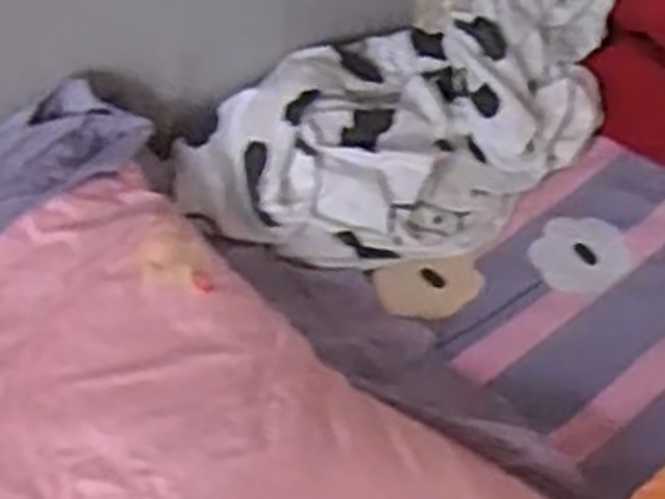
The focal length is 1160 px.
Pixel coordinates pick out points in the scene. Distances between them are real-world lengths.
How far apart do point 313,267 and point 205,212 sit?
0.313 ft

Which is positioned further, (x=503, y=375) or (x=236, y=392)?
(x=503, y=375)

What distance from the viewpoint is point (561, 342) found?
3.052 ft

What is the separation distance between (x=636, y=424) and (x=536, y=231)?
0.646 feet

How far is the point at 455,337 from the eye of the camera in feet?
3.014

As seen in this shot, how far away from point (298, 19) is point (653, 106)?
32.8 cm

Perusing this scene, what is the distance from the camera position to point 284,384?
80.0 centimetres

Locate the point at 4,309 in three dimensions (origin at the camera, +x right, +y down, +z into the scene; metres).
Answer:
(-0.216, 0.040, 0.800)

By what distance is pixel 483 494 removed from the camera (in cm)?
74.0

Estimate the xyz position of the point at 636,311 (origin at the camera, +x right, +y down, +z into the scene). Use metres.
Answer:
(0.252, 0.052, 0.943)

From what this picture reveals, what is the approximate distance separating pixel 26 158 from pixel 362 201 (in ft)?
0.874

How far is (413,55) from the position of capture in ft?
3.339

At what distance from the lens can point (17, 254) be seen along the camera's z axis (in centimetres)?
81.4

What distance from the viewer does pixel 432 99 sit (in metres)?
0.998

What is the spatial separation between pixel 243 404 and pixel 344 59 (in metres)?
0.360

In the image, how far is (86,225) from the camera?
834 millimetres

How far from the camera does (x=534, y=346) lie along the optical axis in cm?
92.6

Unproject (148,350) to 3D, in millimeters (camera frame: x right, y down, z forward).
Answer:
(-124, 68, 811)

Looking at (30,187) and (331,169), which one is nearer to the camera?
(30,187)

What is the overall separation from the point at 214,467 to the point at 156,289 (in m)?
0.143
